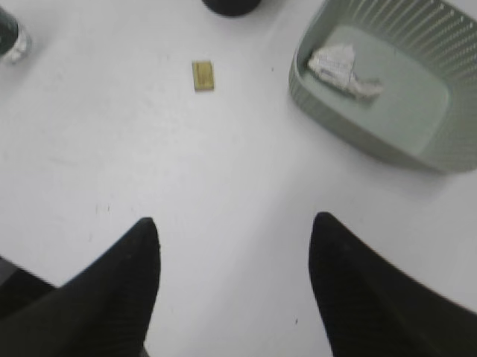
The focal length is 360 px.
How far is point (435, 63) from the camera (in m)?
0.42
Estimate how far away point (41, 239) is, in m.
0.39
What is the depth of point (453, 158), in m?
0.37
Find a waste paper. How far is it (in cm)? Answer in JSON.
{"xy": [343, 68], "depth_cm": 39.9}
